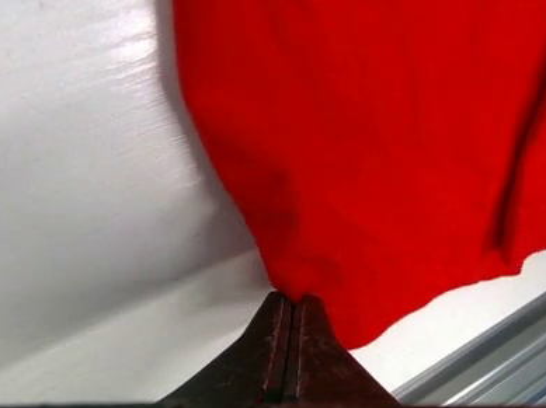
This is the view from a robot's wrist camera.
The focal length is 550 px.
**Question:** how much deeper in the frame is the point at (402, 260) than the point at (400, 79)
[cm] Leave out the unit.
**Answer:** 3.6

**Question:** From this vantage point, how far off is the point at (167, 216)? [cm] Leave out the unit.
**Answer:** 14.5

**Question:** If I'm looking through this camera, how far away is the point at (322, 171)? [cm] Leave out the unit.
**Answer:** 16.2

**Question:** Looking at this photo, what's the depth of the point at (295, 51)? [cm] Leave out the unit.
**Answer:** 14.0

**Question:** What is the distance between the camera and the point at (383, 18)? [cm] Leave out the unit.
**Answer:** 14.7

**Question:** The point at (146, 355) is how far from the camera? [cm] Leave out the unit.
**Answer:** 16.2

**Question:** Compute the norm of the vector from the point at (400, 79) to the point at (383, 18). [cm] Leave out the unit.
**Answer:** 2.0

